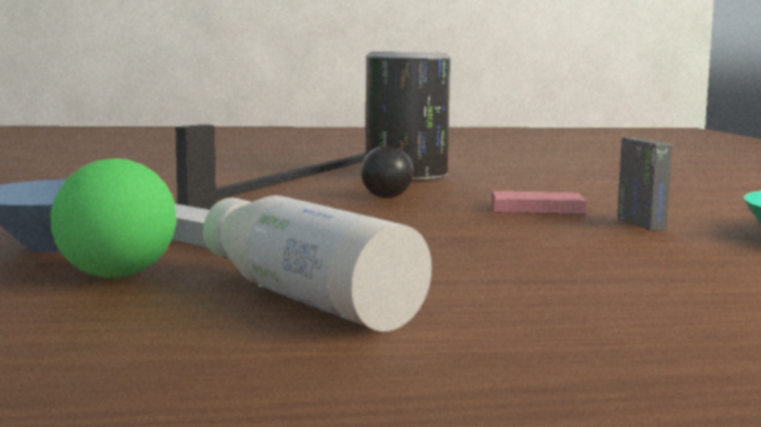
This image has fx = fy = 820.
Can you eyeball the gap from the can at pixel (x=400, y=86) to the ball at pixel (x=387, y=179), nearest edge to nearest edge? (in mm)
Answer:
Roughly 54 millimetres.
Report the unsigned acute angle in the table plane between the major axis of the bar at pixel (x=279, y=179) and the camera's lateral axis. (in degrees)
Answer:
Roughly 65 degrees.
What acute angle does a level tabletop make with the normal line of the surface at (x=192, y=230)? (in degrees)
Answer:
Roughly 0 degrees.
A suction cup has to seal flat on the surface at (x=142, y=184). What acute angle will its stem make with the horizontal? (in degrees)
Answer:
Roughly 41 degrees.
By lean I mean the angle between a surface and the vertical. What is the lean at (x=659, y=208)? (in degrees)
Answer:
Roughly 0 degrees.
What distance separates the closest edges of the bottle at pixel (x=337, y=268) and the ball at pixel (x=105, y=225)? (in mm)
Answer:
Roughly 13 millimetres.
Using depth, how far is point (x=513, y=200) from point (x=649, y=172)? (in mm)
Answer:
Roughly 96 millimetres.
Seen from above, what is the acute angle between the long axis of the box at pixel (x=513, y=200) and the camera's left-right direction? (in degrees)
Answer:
Roughly 4 degrees.
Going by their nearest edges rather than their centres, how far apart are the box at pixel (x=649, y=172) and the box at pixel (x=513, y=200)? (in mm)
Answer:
Roughly 22 millimetres.
